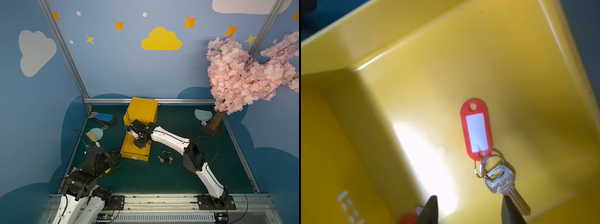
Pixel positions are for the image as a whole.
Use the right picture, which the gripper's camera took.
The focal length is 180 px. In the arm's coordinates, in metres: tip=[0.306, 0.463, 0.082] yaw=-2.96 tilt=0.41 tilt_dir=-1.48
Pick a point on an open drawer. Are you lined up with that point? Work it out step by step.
Open drawer: at (402, 23)
Spot straight below the gripper: (462, 167)
Offset right in the picture ≈ -0.043 m
Offset up in the picture ≈ 0.103 m
Picture right, in the arm's axes = (cos(yaw), sin(yaw)) = (cos(-2.96), sin(-2.96)) = (-0.984, -0.181)
Picture up, in the arm's axes = (-sin(yaw), cos(yaw)) = (0.181, -0.984)
Move = offset right × picture right + offset up × picture up = -0.043 × (-0.984, -0.181) + 0.103 × (0.181, -0.984) = (0.061, -0.094) m
Goal = tip + move = (0.306, 0.463) + (0.061, -0.094) = (0.367, 0.369) m
Length of the move = √(0.061² + (-0.094)²) = 0.112 m
Lined up (within 0.02 m)? 0.112 ≥ 0.02, so no
